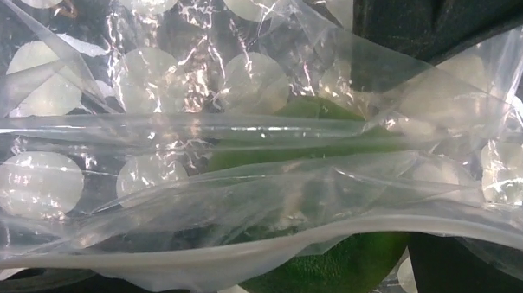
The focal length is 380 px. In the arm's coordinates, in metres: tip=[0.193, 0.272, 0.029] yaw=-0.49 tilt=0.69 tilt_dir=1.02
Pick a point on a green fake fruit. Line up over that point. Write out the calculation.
Green fake fruit: at (319, 282)
Going straight down, the gripper lands at: (288, 200)
Gap right in the image ~ 0.010 m
Gap up in the image ~ -0.019 m
Image right, in the arm's axes = (cos(yaw), sin(yaw)) = (cos(-0.49), sin(-0.49)) = (0.882, -0.471)
Image up, in the arm's axes = (-sin(yaw), cos(yaw)) = (0.471, 0.882)
Move = gap right * image right + gap up * image up = 0.010 * (0.882, -0.471) + (-0.019) * (0.471, 0.882) = (0.000, -0.021) m
Goal = tip + move = (0.193, 0.272) + (0.000, -0.021) = (0.193, 0.251) m
Length of the move = sqrt(0.000**2 + (-0.021)**2) = 0.021 m
Lined up already (within 0.02 m)? 0.021 >= 0.02, so no
